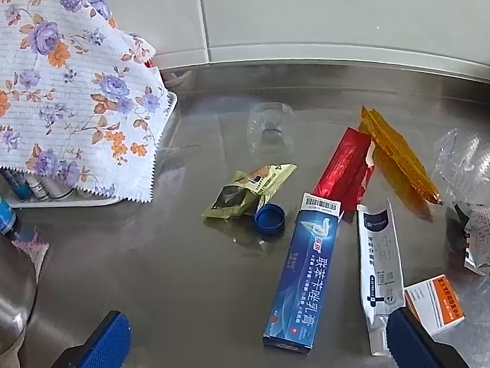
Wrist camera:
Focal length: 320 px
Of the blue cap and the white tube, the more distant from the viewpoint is the blue cap.
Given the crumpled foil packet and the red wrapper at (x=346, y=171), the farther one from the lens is the red wrapper.
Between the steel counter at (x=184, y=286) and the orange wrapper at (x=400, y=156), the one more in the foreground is the steel counter.
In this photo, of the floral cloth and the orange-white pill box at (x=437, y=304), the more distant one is the floral cloth.
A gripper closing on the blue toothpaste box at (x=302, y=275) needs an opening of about 3.9cm.
